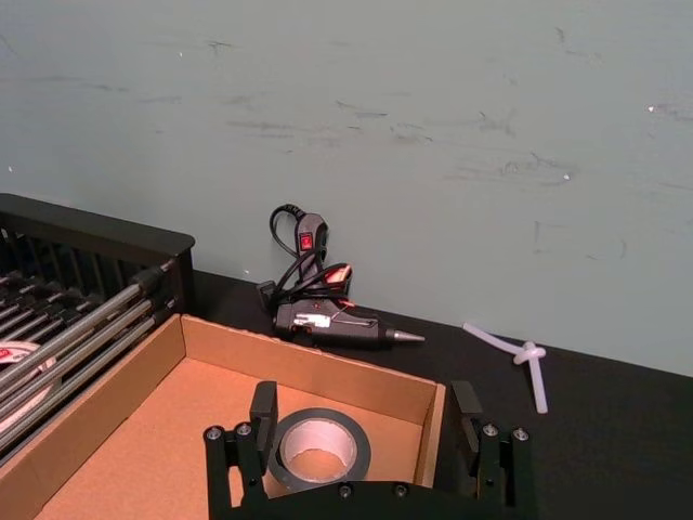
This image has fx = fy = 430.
**Question:** Determine the distance from the surface at column 107, row 222 to the surface at column 462, row 325. (in cm) Return JSON.
**Answer:** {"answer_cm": 31.5}

**Question:** Depth of the surface at column 107, row 222 from the viewer? (in cm) Return JSON.
**Answer:** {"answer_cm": 33.9}

**Question:** Next: the surface at column 462, row 325 or the surface at column 569, row 247, which is closer to the camera? Return JSON.
**Answer:** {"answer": "surface at column 569, row 247"}

**Question:** What's the distance between the surface at column 521, row 67 and the surface at column 569, row 247? (in cm) Return JSON.
**Answer:** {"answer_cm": 13.8}

**Question:** I want the depth gap: how far behind the surface at column 521, row 67 is the surface at column 362, row 205? (in cm) Return JSON.
**Answer:** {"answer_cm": 8.0}

**Question:** Taking depth into account, what's the distance between the surface at column 362, row 205 and the surface at column 56, row 211? (in cm) Return JSON.
**Answer:** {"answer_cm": 25.4}

**Question:** depth from camera for the surface at column 337, row 122
(in cm) Return JSON.
**Answer:** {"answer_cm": 33.5}

**Question:** what is distance of the surface at column 56, row 211 to the camera
(in cm) Return JSON.
**Answer:** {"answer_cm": 35.1}

